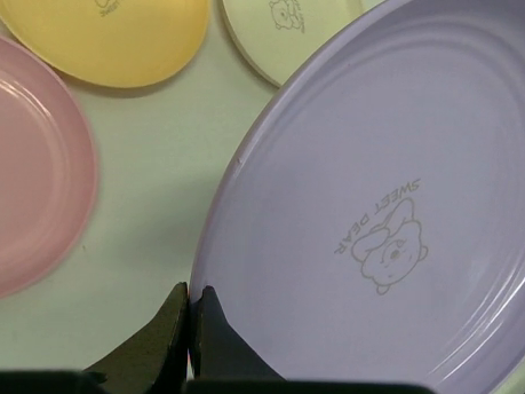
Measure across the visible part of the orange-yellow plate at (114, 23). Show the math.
Physical size: about 18.0 cm
Opposite edges: (6, 24), (206, 24)
Size in pixels = 206 - 6 = 200 px
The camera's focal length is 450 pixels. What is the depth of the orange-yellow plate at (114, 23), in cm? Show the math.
Distance = focal length * physical size / size in pixels = 450 * 18.0 / 200 = 40.5 cm
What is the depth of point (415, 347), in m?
0.212
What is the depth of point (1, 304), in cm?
33.5
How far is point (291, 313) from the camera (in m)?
0.174
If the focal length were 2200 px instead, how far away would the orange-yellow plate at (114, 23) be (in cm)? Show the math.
Distance = focal length * physical size / size in pixels = 2200 * 18.0 / 200 = 198.0 cm
